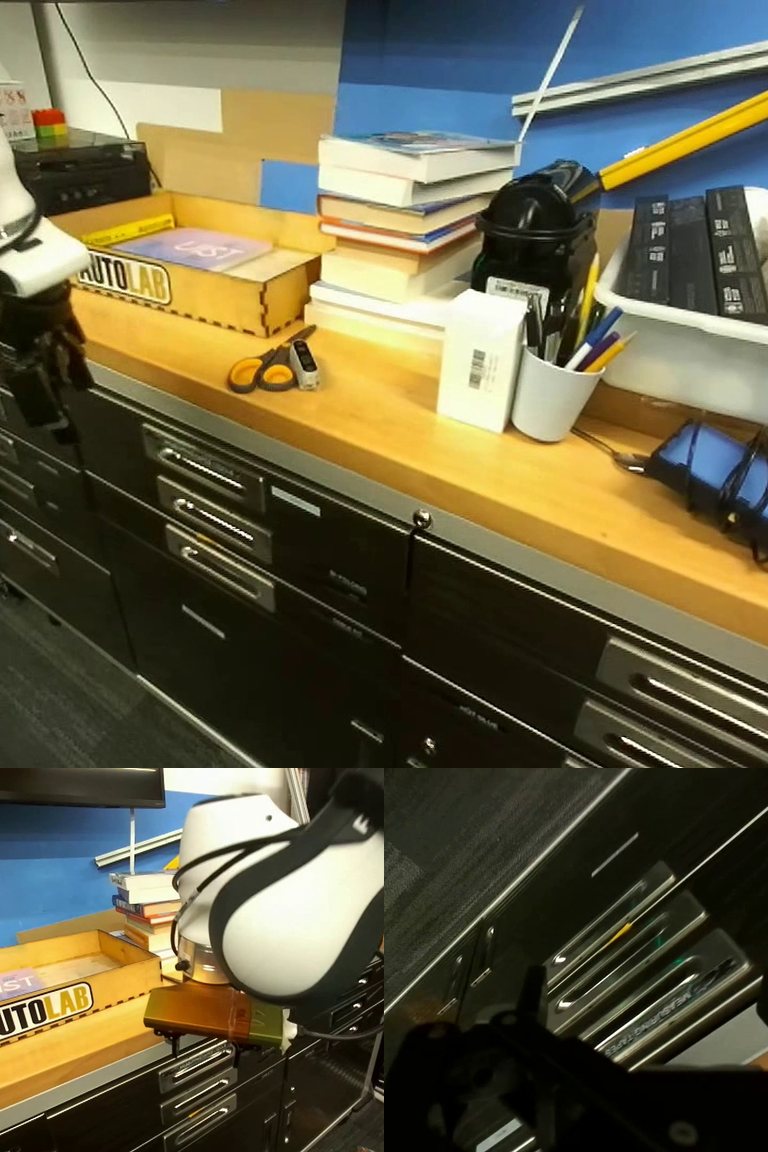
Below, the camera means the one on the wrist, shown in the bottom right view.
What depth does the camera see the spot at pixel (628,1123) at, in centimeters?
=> 7.1
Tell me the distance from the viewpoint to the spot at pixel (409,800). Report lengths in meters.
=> 1.077
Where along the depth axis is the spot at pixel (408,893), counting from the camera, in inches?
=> 47.3
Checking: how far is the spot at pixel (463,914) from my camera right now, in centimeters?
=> 125.2
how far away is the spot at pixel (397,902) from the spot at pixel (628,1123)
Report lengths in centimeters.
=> 128.6
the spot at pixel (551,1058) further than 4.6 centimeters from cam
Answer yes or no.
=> yes
